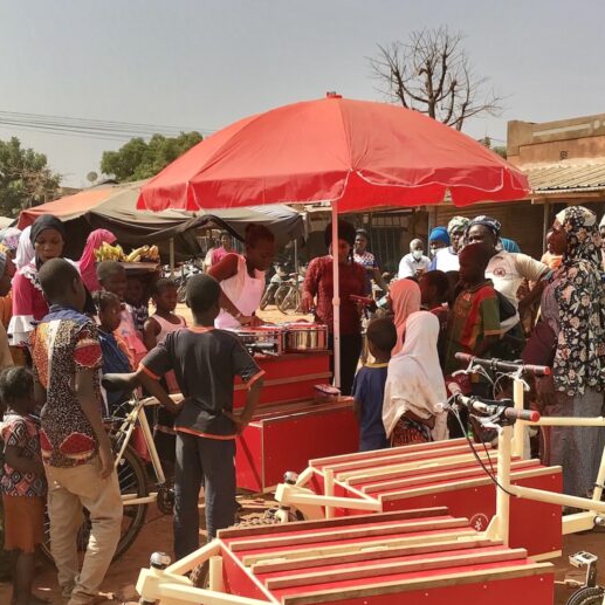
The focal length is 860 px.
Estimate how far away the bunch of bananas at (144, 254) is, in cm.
773.4
